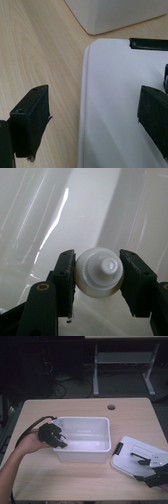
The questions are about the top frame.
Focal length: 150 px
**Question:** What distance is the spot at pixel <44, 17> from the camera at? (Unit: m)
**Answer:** The depth is 0.243 m.

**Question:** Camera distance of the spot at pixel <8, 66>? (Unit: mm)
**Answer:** Approximately 196 mm.

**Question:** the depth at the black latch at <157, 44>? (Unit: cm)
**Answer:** I'd estimate 18.8 cm.

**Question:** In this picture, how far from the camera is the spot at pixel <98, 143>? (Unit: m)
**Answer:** 0.133 m, roughly.

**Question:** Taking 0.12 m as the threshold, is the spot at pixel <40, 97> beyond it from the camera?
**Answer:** No.

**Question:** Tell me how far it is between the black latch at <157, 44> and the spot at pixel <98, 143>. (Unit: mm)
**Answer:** Best guess: 137 mm.

